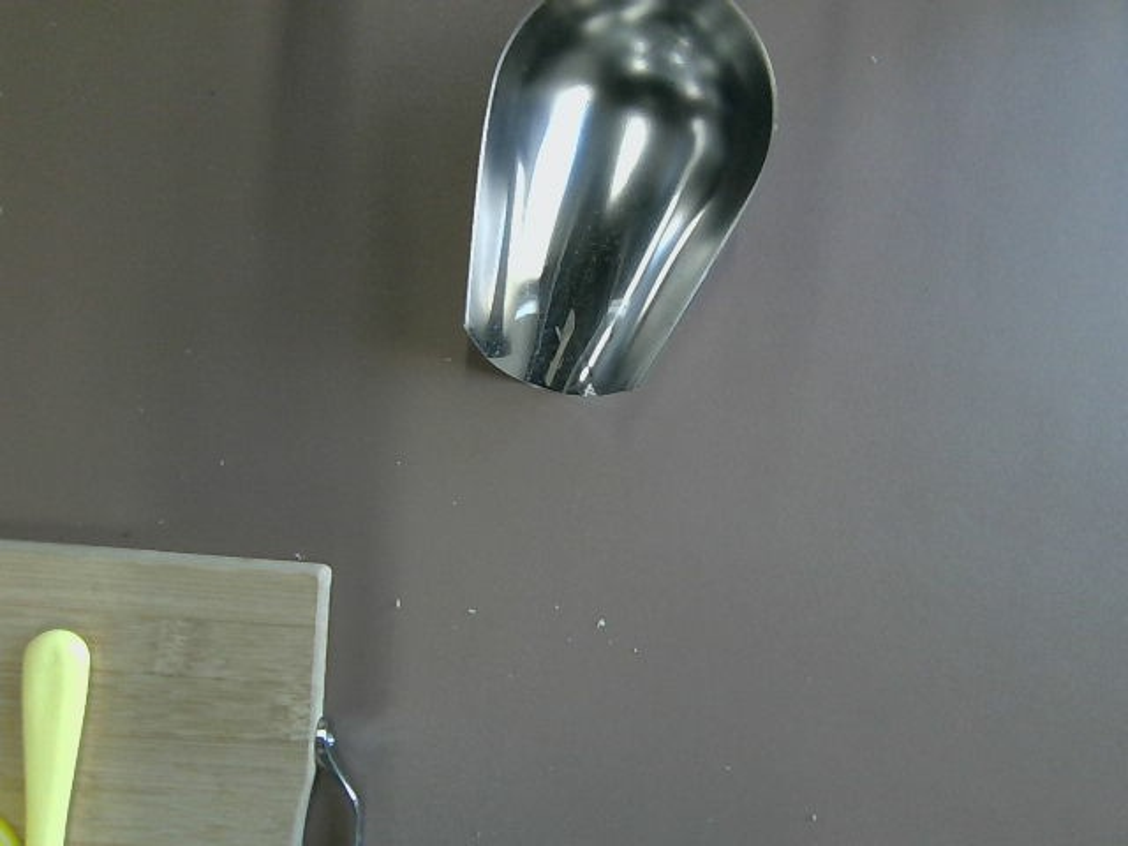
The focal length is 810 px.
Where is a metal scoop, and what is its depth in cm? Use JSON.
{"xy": [617, 196], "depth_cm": 29.6}
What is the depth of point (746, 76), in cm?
27.7
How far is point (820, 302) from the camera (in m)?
0.322
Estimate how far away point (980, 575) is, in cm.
33.3
